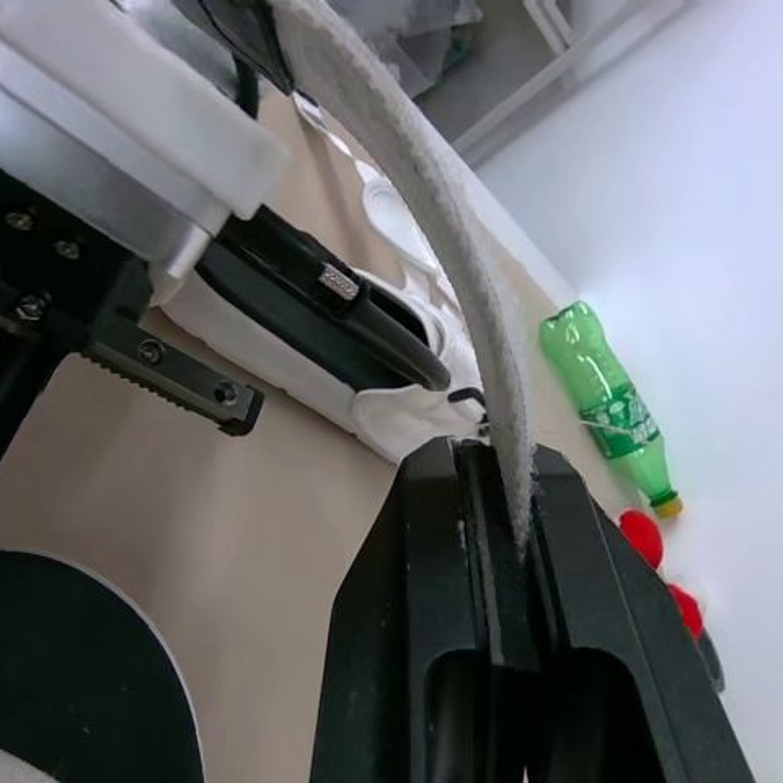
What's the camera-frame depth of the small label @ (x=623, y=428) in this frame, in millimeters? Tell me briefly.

The depth of the small label @ (x=623, y=428) is 629 mm.

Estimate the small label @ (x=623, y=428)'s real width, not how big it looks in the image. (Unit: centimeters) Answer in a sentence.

From the image, the width of the small label @ (x=623, y=428) is estimated at 5.9 cm.

